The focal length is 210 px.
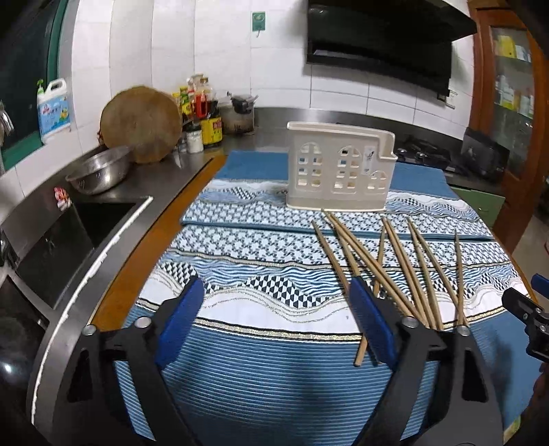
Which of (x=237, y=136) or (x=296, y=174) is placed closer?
(x=296, y=174)

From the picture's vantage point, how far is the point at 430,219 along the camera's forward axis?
342 mm

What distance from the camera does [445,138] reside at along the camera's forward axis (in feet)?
3.23

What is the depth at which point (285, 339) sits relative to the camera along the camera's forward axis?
19.0 centimetres

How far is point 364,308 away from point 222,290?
189 mm

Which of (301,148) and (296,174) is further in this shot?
(296,174)

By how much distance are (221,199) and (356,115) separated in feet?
3.25

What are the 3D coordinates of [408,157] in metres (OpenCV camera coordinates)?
(0.577, -0.281, 0.771)

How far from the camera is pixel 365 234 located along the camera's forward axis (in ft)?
1.04

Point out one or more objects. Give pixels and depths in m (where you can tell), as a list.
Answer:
- round wooden board [140, 124]: 0.577 m
- sink [68, 240]
- detergent jug [53, 110]

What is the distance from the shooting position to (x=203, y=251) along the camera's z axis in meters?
0.29

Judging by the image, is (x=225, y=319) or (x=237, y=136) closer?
(x=225, y=319)

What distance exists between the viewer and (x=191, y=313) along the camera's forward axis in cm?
8.8

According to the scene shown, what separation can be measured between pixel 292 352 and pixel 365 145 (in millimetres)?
300

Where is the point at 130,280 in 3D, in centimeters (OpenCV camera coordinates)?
(-21.0, 8.5, 24.3)

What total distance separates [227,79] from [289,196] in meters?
0.99

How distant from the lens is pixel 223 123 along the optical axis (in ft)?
2.95

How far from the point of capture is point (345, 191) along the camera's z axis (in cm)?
34.7
